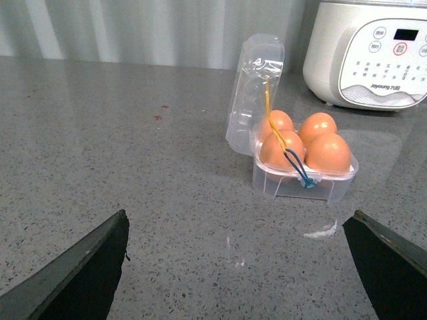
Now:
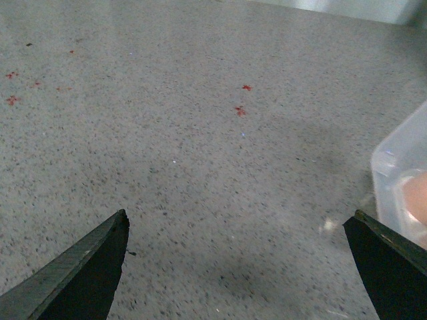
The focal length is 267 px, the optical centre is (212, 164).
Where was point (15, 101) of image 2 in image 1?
out of view
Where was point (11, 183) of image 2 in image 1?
out of view
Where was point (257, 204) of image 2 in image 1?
[163, 159]
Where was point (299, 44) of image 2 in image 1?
[209, 84]
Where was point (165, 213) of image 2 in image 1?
[93, 168]
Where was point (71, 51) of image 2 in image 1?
[28, 96]
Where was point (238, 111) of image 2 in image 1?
[156, 118]
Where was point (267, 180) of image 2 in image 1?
[173, 147]
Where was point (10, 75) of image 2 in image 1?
out of view
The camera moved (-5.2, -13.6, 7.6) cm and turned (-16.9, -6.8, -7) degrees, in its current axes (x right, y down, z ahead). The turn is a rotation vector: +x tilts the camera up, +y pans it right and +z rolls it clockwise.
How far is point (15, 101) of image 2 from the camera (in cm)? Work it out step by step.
Match in image 1: out of view, so can't triangulate
Depth ≈ 29.4 cm
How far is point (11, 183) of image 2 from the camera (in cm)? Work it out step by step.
Match in image 1: out of view, so can't triangulate
Depth ≈ 22.4 cm
